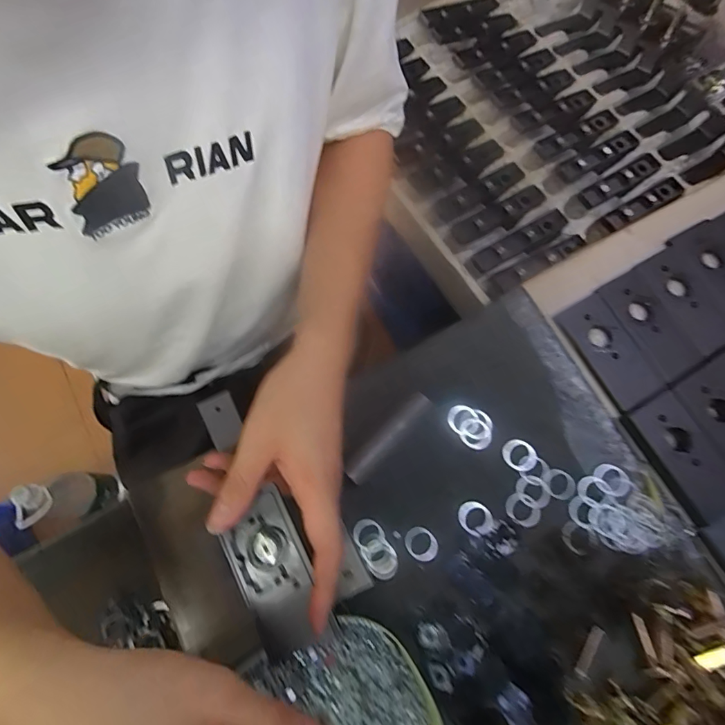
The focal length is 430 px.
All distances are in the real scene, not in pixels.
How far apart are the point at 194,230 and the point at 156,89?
0.294 feet

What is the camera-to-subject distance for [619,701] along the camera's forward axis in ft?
1.053

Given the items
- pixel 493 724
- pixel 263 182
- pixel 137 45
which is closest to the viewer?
pixel 137 45

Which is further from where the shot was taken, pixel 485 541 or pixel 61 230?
pixel 485 541

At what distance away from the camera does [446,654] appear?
340 mm

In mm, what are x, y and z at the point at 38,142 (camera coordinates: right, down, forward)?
(-145, -98, 194)

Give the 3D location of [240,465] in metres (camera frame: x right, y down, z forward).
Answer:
(-0.082, 0.069, 0.291)

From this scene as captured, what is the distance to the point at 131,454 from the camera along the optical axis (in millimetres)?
492

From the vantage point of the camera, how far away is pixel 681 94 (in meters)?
0.667

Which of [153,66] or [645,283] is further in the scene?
[645,283]

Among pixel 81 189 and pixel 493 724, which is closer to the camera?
pixel 81 189

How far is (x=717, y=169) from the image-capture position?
0.659m

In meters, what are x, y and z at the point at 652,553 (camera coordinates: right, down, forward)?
(0.241, 0.159, 0.362)

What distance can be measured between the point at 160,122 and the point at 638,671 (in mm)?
488

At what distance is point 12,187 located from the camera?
20.3 centimetres

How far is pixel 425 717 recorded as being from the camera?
12.78 inches

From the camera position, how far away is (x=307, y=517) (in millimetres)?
280

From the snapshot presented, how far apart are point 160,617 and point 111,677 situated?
152 mm

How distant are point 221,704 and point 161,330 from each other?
0.257 m

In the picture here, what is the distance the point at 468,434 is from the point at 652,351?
0.615 feet

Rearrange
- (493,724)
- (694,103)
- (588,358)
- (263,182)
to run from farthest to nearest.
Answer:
(694,103) → (588,358) → (493,724) → (263,182)

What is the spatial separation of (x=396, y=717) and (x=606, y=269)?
1.410 ft

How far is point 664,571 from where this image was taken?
35.3cm
